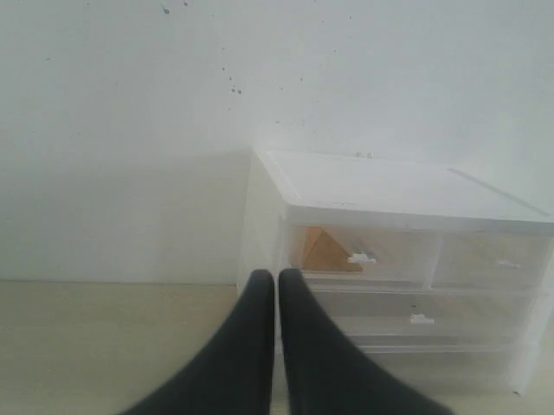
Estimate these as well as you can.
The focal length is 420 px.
What's the camera's distance to pixel (324, 111)?
A) 957 millimeters B) 429 millimeters C) 287 millimeters D) 641 millimeters
D)

What distance separates pixel (153, 313) from the camera?
A) 1255 millimeters B) 879 millimeters C) 615 millimeters
C)

Checking: how far is pixel (171, 187) from my camera right now?
A) 357 millimeters B) 640 millimeters C) 199 millimeters
B)

